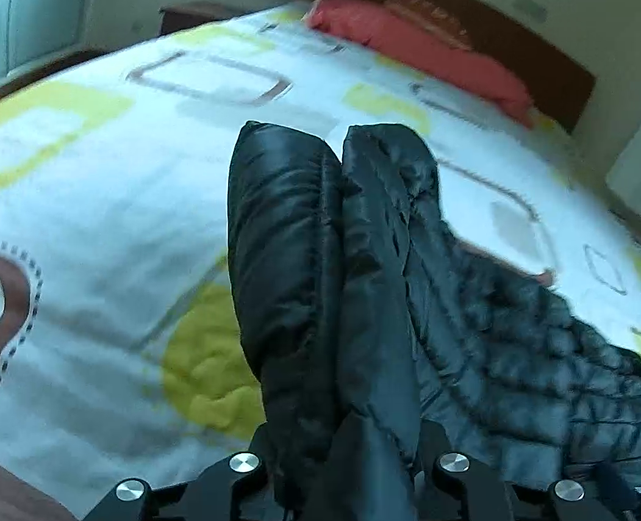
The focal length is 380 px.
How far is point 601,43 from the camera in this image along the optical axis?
1.336m

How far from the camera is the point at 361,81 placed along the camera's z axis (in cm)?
80.9

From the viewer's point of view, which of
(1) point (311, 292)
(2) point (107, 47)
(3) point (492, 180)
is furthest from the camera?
(2) point (107, 47)

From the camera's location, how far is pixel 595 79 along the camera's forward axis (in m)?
1.439

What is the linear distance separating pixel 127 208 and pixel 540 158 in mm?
1061

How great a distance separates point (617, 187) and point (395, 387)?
1.116 metres

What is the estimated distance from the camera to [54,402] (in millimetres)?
169

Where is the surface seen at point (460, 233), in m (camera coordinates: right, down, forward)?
(0.173, -0.036, 0.450)

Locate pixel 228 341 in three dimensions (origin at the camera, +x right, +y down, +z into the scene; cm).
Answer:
(-6.1, 5.2, 24.0)

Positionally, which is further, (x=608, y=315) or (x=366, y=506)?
(x=608, y=315)

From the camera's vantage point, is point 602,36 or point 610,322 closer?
point 610,322

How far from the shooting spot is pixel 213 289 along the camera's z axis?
0.873ft

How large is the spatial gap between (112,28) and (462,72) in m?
2.043

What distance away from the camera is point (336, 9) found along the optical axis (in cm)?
122.4

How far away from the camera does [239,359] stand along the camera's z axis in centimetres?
23.3

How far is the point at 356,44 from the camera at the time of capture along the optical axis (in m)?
1.179

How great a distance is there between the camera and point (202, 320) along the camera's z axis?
0.245m

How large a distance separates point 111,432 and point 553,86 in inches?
83.26

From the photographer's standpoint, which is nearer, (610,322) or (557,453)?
(557,453)

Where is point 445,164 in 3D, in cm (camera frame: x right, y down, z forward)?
(20.5, -16.4, 59.4)

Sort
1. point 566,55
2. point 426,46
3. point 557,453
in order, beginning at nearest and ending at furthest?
point 557,453 → point 426,46 → point 566,55

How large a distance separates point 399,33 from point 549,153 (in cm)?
68.4

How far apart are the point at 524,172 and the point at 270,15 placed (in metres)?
1.041
